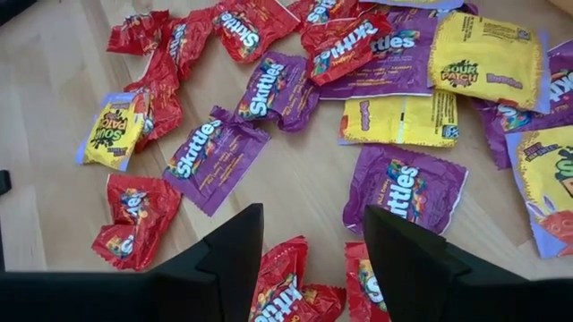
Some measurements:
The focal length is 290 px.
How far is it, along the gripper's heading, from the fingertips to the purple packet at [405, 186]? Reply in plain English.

8.4 cm along the approach axis.

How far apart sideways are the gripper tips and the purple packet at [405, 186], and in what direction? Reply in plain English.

For the purple packet at [405, 186]: 7.0 cm to the right.

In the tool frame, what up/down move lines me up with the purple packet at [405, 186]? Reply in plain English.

The up/down move of the end effector in its own frame that lines it up with the purple packet at [405, 186] is 2.9 cm down.

